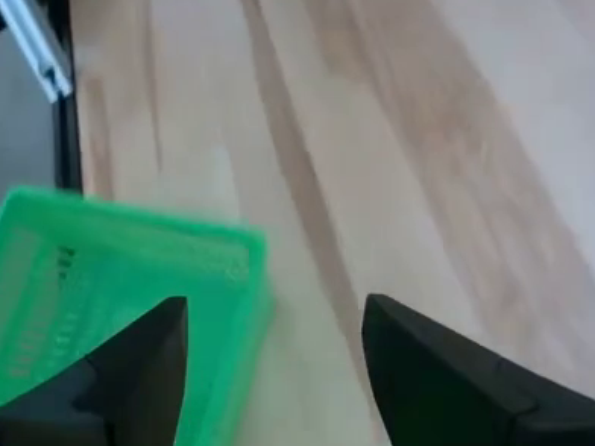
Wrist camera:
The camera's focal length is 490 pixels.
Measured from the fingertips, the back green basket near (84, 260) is 21.5 cm away.
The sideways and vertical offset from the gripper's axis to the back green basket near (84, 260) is 10.0 cm to the left and 6.5 cm down.
